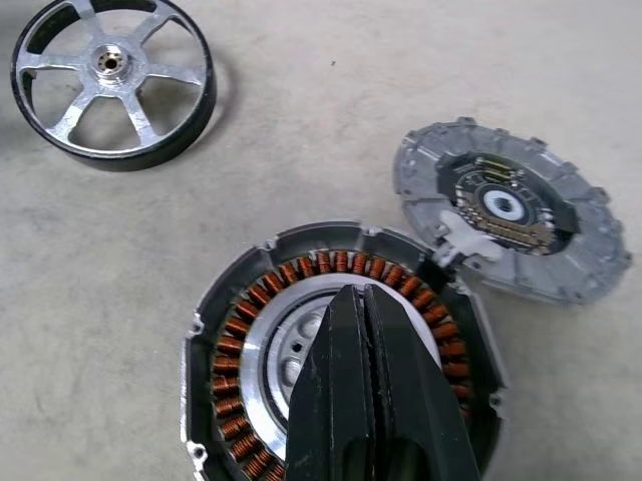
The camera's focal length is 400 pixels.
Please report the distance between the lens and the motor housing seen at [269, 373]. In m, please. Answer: 0.111
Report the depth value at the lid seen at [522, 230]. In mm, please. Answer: 140
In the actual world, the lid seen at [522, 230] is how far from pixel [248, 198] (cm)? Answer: 10.6
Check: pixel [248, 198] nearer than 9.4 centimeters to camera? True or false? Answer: false
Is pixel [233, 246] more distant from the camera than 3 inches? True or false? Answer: true
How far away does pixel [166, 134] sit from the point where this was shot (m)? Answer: 0.162
